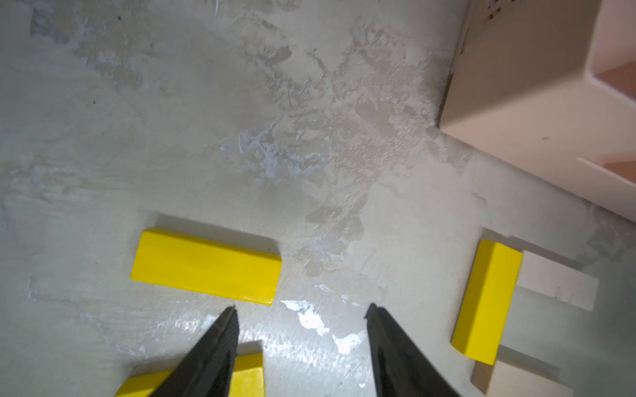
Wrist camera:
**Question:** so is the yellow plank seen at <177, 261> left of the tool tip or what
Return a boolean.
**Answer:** true

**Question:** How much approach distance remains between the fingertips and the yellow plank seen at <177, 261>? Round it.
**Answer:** 5 cm.

